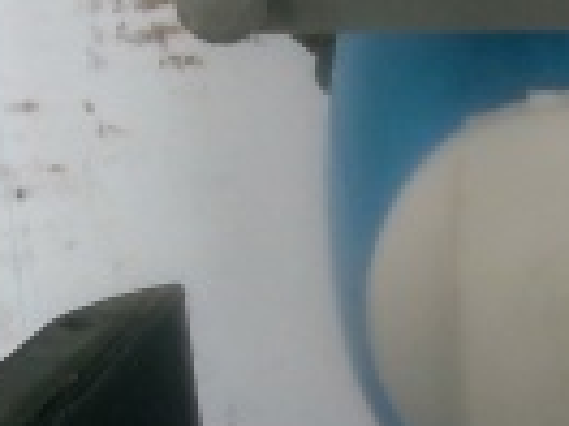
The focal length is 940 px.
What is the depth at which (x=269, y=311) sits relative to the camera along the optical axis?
36.0 cm

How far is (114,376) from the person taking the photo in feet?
0.28

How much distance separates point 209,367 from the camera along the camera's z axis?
368 mm

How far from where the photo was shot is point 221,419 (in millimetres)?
370

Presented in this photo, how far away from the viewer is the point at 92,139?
365 millimetres

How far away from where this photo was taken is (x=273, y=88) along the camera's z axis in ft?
1.14

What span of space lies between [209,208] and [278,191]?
0.03 meters

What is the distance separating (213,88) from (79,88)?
0.05 meters

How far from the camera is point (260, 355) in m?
0.36

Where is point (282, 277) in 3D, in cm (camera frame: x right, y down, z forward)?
(0.1, 2.4, 35.7)

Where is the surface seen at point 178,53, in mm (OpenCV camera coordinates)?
(-35, -56, 353)

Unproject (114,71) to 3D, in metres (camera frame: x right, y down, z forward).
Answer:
(-0.057, -0.050, 0.359)

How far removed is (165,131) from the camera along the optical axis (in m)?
0.36

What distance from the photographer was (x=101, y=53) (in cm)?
35.9

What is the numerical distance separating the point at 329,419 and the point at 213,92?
12.9 centimetres
